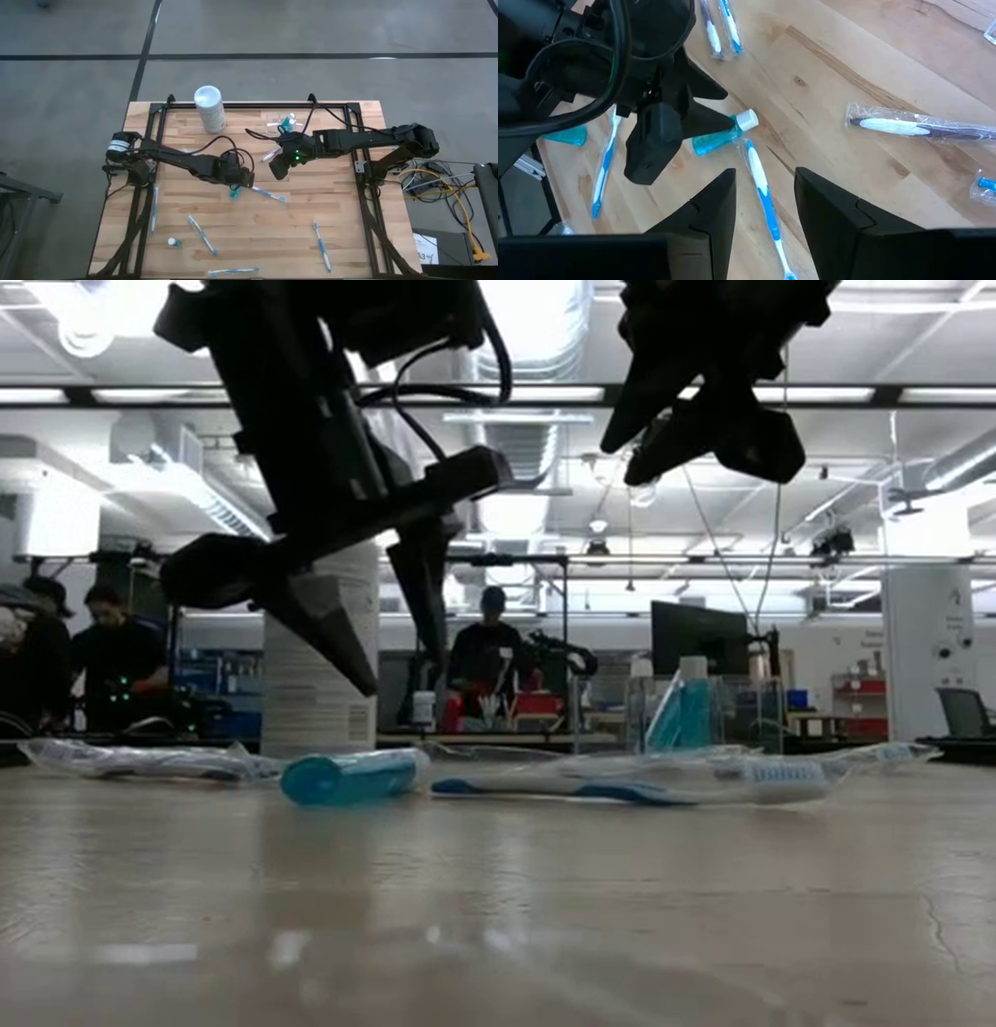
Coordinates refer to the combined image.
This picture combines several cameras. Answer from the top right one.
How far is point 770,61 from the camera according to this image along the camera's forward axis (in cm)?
33.3

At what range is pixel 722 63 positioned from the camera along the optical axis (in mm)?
365

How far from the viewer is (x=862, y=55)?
0.284 meters

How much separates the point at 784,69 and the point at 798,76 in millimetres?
21

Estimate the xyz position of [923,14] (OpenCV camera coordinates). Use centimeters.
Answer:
(18.8, -13.1, 26.6)

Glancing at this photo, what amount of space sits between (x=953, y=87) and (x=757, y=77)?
0.688 ft

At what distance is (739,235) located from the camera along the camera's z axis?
302 mm

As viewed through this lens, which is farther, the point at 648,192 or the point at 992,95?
the point at 648,192

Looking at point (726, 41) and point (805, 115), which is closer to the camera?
point (805, 115)

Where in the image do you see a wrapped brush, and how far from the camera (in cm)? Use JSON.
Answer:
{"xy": [910, 124], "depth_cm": 24.4}

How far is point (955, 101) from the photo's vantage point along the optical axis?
23.9 centimetres

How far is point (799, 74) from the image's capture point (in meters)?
0.312

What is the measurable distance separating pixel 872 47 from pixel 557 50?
0.292 meters

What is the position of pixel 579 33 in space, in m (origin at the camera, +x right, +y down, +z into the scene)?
(-0.111, -0.070, 0.168)

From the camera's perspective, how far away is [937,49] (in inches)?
9.98

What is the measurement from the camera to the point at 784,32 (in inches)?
13.11

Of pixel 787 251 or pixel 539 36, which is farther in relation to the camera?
pixel 787 251

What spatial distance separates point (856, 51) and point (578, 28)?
0.877 ft
